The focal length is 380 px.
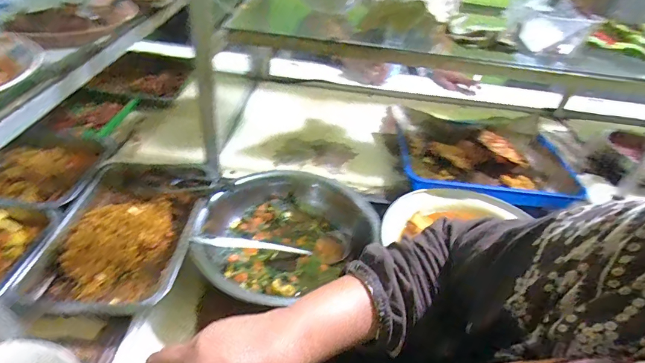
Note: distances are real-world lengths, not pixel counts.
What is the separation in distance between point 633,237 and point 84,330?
584 mm

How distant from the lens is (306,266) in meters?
0.66

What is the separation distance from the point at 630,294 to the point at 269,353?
0.759 ft

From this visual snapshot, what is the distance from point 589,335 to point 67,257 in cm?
61.3

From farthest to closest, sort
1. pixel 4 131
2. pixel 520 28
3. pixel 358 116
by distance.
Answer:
pixel 358 116
pixel 520 28
pixel 4 131

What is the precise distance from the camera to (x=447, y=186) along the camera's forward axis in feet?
2.42

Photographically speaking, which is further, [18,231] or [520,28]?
[520,28]

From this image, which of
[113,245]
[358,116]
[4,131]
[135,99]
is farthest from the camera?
[358,116]

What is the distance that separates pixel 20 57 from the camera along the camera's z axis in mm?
454

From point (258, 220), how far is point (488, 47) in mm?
540

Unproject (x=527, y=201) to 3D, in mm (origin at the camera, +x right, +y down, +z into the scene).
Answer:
(400, 39, 748)

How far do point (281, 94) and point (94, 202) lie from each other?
55.4cm

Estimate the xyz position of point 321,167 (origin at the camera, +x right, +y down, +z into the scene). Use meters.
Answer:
(-0.002, -0.030, 0.816)

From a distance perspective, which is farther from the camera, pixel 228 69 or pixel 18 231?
pixel 228 69

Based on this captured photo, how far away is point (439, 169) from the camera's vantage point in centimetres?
84.2

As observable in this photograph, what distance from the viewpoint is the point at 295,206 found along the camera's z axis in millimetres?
741

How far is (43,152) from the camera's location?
73.2cm

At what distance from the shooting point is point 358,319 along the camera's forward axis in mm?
327

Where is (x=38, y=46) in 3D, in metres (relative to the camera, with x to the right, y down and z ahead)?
(-0.349, -0.165, 0.472)

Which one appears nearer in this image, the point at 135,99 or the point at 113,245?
the point at 113,245

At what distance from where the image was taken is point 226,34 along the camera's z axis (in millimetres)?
682

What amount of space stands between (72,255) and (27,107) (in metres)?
0.22

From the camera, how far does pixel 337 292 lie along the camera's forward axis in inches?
13.72
